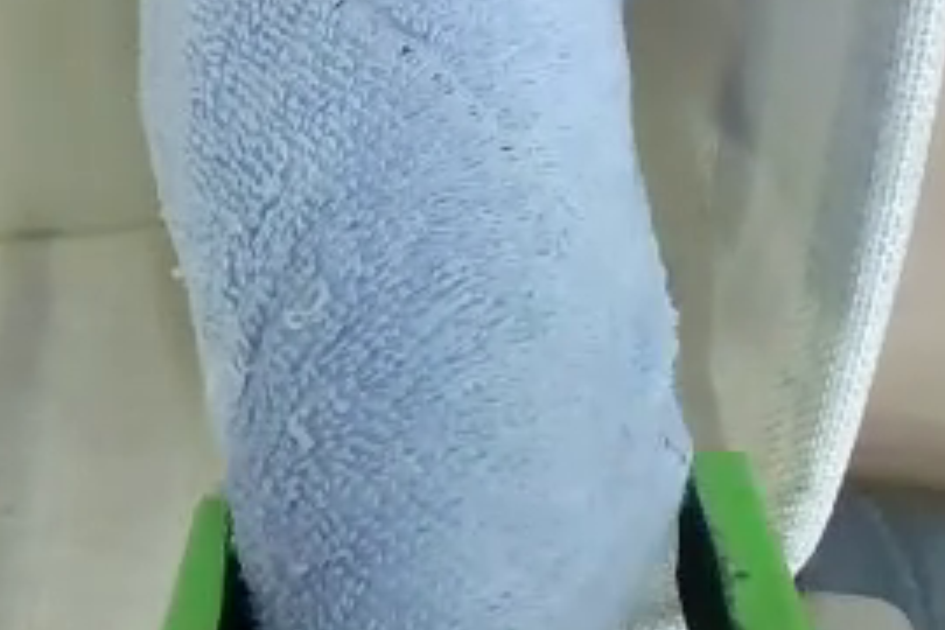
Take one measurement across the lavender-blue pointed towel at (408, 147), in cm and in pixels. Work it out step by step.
Physical size ≈ 5.3 cm
Edge pixels: (157, 170), (631, 128)
Size in pixels = √((631 - 157)² + (170 - 128)²) = 476 px
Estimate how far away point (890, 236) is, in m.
0.161
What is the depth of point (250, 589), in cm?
12.4
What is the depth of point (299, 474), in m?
0.121
